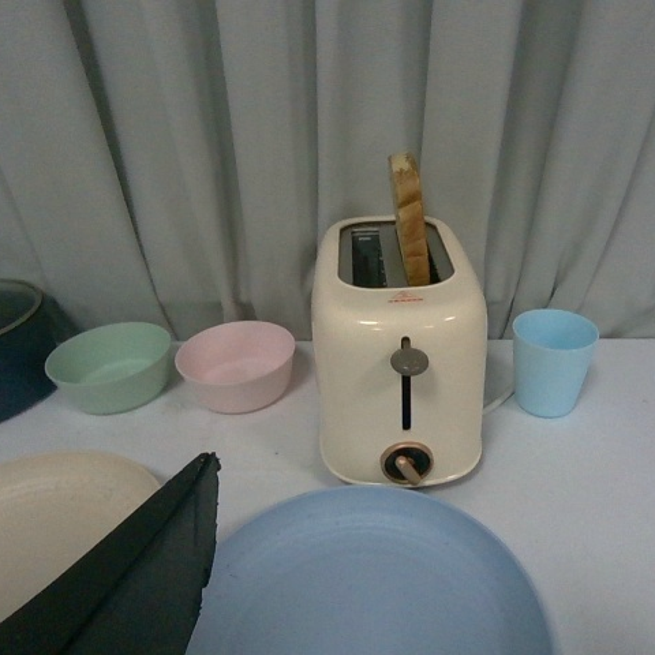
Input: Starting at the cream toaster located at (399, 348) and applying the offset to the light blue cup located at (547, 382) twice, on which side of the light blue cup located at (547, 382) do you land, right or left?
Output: Right
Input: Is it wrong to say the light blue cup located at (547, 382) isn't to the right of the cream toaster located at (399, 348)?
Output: Yes
